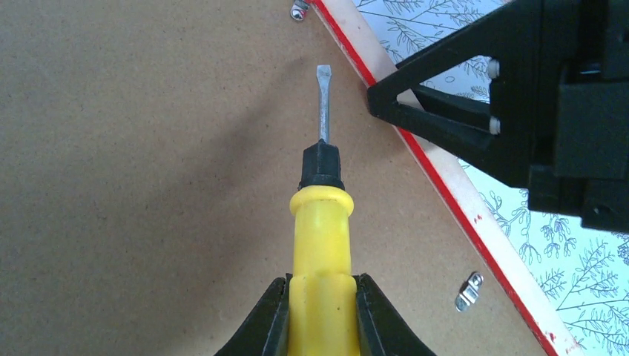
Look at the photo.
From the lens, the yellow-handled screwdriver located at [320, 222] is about 8.7 cm away.
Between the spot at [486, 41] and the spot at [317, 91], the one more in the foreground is the spot at [486, 41].
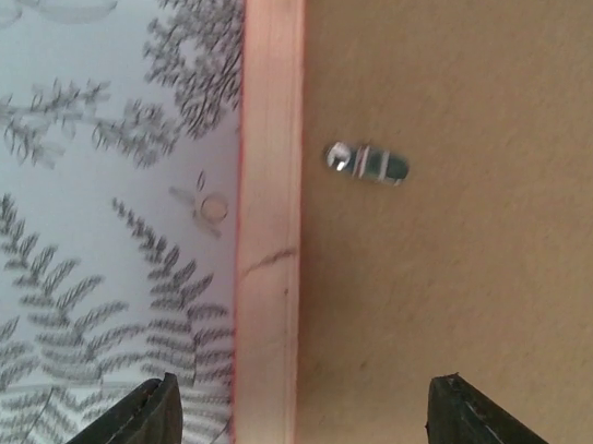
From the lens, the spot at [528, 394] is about 14.1 cm away.
